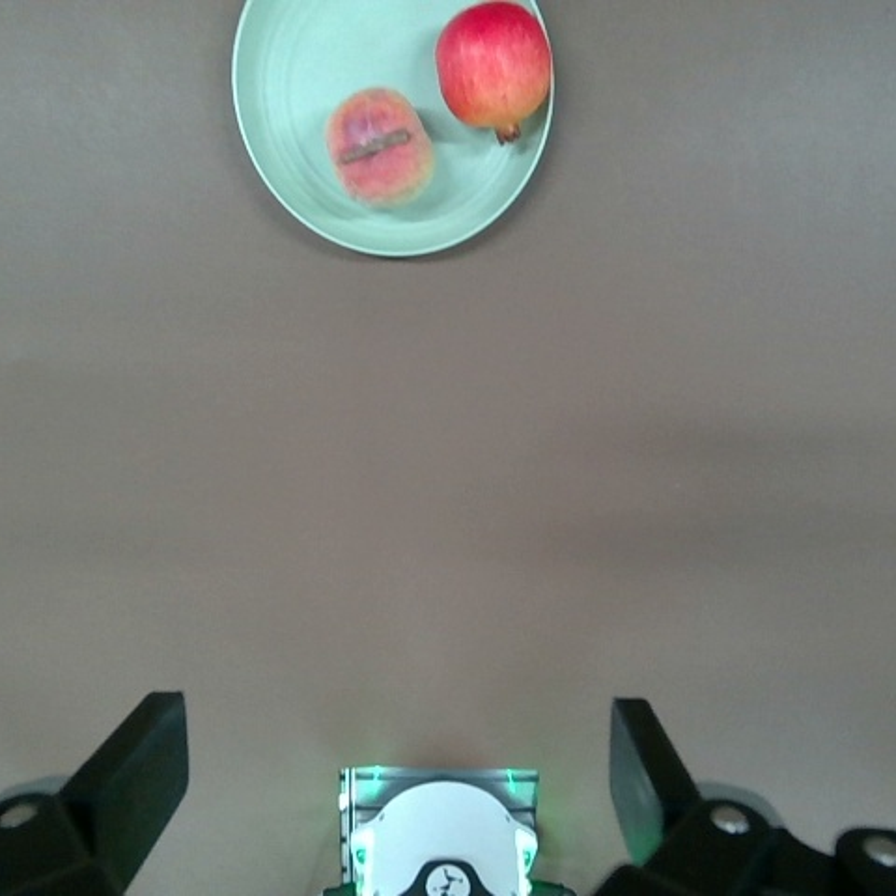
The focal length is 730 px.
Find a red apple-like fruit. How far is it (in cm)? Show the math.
Location: (379, 144)
Edge pixels: (353, 96), (405, 201)
Size in pixels = √((405 - 353)² + (201 - 96)²) = 117 px
Physical size ≈ 7.4 cm
Depth = focal length · physical size / size in pixels = 730 · 7.4 / 117 = 46.2 cm
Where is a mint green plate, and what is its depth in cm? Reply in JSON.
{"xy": [305, 55], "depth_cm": 51.9}
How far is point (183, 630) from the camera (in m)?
0.660
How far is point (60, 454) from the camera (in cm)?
60.8
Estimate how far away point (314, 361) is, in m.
0.588
